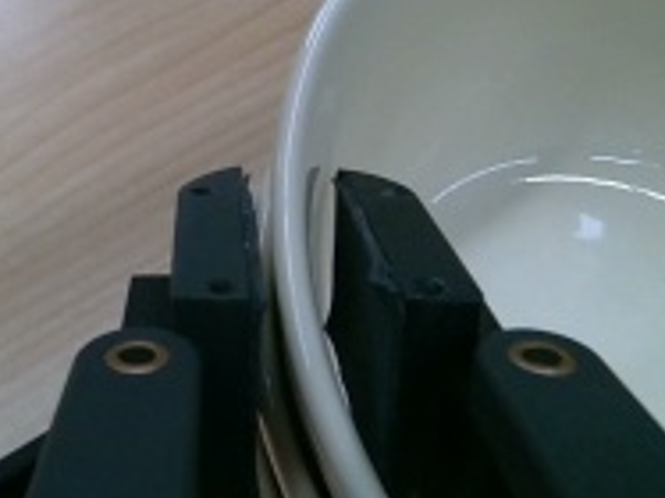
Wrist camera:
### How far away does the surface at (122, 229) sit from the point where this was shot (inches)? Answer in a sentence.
The depth at the surface at (122, 229) is 8.0 inches.

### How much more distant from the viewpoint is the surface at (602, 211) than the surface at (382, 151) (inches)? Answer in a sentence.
The distance from the camera to the surface at (602, 211) minus the distance to the surface at (382, 151) comes out to 1.4 inches.

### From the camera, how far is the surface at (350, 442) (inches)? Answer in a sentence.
The depth at the surface at (350, 442) is 3.0 inches.

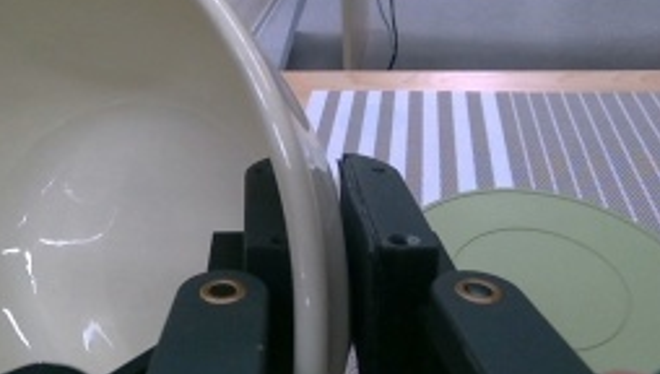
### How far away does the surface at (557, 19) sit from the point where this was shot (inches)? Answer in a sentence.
The depth at the surface at (557, 19) is 86.3 inches.

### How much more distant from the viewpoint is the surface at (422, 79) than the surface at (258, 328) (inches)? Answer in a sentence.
The distance from the camera to the surface at (422, 79) minus the distance to the surface at (258, 328) comes out to 17.1 inches.

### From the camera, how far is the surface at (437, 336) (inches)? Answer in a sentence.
The depth at the surface at (437, 336) is 2.7 inches.

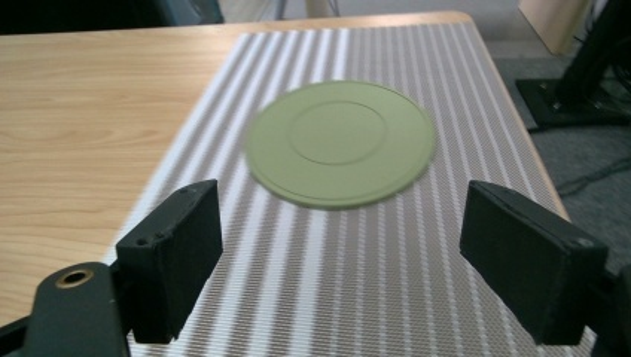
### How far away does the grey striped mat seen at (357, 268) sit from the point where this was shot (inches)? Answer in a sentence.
The depth at the grey striped mat seen at (357, 268) is 7.8 inches.

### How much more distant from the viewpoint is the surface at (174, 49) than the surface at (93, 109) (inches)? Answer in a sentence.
The distance from the camera to the surface at (174, 49) minus the distance to the surface at (93, 109) comes out to 3.2 inches.

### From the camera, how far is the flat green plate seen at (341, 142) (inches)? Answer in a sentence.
The depth at the flat green plate seen at (341, 142) is 10.6 inches.

